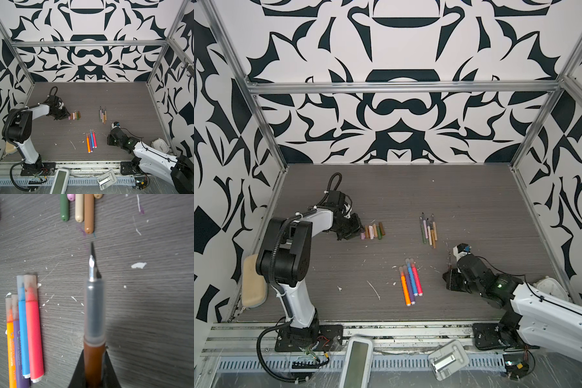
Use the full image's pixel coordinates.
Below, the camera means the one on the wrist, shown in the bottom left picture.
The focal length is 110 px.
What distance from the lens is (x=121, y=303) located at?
109mm

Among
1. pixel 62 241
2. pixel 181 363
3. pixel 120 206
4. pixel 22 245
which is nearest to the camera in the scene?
pixel 181 363

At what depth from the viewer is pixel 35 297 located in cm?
15.0

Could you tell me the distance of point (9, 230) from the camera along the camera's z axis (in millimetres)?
192

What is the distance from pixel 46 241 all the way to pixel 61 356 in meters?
0.148

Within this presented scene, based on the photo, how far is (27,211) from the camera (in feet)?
0.568

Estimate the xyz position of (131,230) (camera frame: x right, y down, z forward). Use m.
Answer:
(0.034, -0.055, 0.108)

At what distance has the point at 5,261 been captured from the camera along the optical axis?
0.193 metres

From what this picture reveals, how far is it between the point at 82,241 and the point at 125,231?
0.167ft

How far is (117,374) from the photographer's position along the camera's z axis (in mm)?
108

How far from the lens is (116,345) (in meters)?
0.110

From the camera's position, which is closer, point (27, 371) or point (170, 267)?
point (170, 267)

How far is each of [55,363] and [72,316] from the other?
0.065m

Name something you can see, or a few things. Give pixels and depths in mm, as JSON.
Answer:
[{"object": "brown pen", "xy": [94, 360], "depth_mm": 56}]

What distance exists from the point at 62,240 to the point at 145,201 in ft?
0.329

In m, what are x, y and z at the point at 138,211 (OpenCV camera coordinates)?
(0.040, -0.072, 0.106)

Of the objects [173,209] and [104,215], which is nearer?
[173,209]

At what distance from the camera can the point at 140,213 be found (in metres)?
0.105
